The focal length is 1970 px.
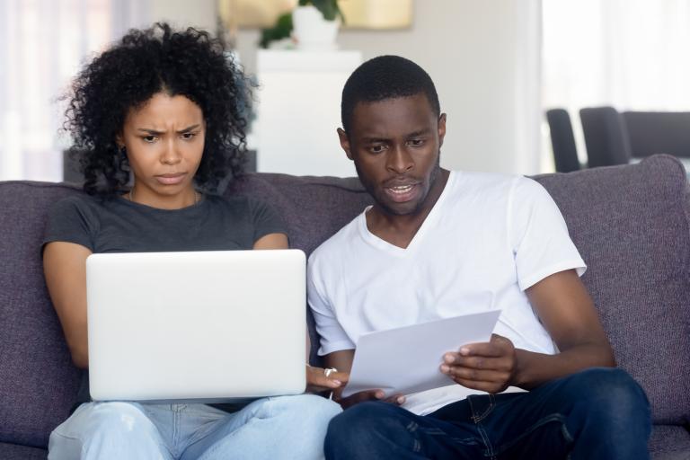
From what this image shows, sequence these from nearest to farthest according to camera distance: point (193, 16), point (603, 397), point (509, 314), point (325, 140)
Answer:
point (603, 397) < point (509, 314) < point (325, 140) < point (193, 16)

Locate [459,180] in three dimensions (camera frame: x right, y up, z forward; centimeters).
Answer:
(22, 10, 378)

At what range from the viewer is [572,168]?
24.9ft

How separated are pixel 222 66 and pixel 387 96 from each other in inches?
25.0

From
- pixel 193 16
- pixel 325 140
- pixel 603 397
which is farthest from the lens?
pixel 193 16

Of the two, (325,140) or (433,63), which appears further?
(433,63)

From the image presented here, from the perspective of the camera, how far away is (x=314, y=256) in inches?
154

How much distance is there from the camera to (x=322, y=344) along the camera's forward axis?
3.83 meters

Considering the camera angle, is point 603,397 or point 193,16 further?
point 193,16

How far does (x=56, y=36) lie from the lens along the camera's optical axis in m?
10.2

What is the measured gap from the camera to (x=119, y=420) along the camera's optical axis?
2937 mm

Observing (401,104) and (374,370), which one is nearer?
(374,370)

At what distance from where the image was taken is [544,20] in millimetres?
11227

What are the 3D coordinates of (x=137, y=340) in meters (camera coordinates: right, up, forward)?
(-0.30, -0.16, 2.84)

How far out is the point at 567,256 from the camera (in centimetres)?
342

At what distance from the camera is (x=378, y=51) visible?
10648 mm

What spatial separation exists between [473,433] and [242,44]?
742 centimetres

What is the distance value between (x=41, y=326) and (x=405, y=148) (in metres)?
0.77

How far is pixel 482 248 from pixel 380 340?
0.71m

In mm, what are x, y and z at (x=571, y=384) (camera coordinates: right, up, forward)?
(337, -229, 2930)

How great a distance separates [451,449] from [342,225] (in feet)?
3.34

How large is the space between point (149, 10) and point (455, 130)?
5.82 ft

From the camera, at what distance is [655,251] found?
3768 millimetres
